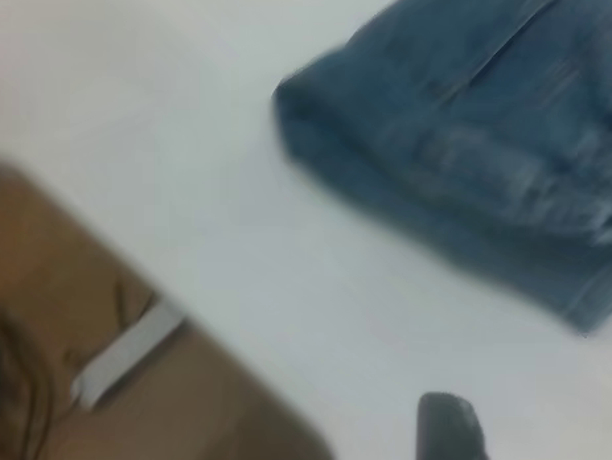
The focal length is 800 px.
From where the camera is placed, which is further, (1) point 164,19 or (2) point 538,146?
(1) point 164,19

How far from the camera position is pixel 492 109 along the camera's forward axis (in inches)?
21.31

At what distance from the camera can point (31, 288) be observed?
4.440 feet

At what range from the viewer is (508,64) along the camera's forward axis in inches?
21.99

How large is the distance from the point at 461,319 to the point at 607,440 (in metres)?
0.10

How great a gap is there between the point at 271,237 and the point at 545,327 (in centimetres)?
17.8

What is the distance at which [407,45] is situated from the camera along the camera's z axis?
589mm

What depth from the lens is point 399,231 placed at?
51.4 centimetres

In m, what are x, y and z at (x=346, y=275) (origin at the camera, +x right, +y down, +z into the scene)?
(0.026, 0.029, 0.500)

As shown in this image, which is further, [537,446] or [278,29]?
[278,29]

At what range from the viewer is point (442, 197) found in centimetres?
49.6

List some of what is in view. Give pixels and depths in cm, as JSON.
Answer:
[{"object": "pants", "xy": [522, 132], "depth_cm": 52.0}, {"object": "white strip", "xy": [127, 352], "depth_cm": 125.6}]

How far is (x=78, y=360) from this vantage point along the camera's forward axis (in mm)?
1267

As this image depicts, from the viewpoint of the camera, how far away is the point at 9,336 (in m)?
1.30

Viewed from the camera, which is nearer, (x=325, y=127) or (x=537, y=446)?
(x=537, y=446)

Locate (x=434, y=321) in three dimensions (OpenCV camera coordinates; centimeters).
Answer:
(7.6, 5.5, 47.6)

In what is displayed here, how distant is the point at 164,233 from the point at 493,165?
0.22 metres

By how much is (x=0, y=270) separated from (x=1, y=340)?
138 mm
